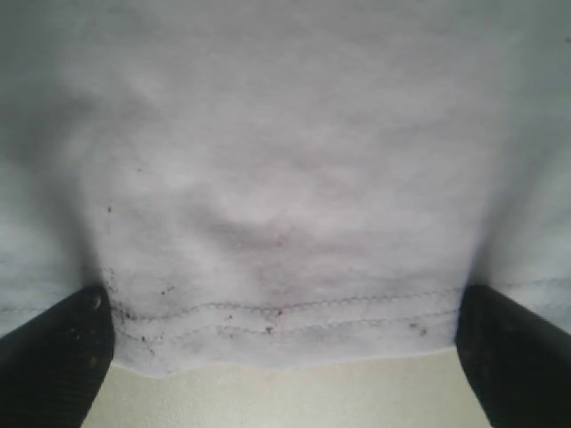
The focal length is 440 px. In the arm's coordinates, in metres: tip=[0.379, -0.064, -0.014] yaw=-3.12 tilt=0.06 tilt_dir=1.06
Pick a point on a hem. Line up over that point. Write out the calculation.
Hem: pixel (285, 321)
Spot straight below the gripper: (290, 314)
Gap right in the picture ≈ -0.001 m
Gap up in the picture ≈ -0.002 m
Picture right, in the arm's axes = (cos(yaw), sin(yaw)) = (cos(-3.12), sin(-3.12)) = (-1.000, -0.022)
Picture up, in the arm's axes = (-sin(yaw), cos(yaw)) = (0.022, -1.000)
Move = gap right * picture right + gap up * picture up = -0.001 * (-1.000, -0.022) + (-0.002) * (0.022, -1.000) = (0.001, 0.002) m
Goal = tip + move = (0.379, -0.064) + (0.001, 0.002) = (0.380, -0.062) m
Length of the move = sqrt(0.001^2 + 0.002^2) = 0.002 m
Lined up already (within 0.02 m)? 0.002 < 0.02, so yes
